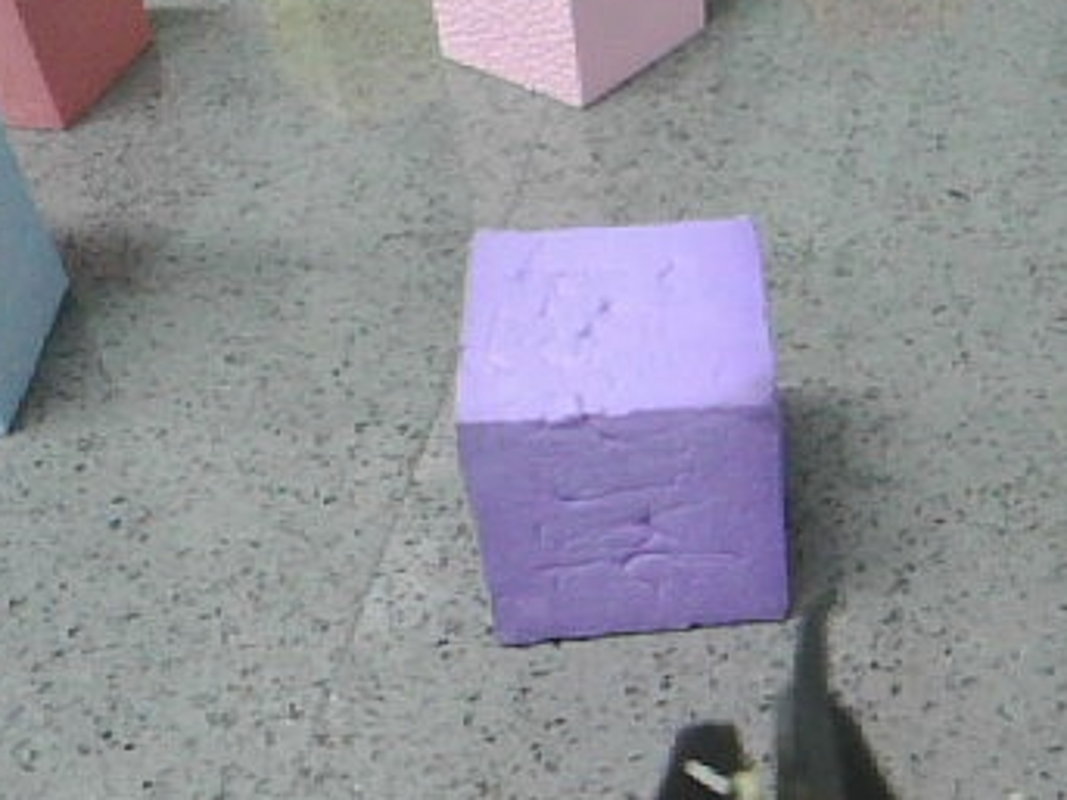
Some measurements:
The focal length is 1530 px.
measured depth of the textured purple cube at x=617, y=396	27.2 centimeters.
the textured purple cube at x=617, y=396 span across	5.7 centimeters.
